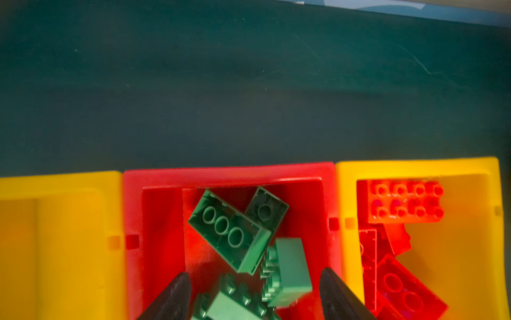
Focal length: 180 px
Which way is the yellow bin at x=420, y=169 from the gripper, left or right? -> Right.
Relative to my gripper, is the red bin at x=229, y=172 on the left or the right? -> Left.
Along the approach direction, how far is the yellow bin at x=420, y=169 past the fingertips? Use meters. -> 0.041 meters.
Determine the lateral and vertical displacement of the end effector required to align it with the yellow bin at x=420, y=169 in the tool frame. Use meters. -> Right 0.109 meters; up 0.033 meters.
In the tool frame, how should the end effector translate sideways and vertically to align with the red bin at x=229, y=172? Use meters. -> Left 0.014 meters; up 0.038 meters.
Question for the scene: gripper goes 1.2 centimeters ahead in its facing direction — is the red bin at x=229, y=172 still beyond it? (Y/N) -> Y.
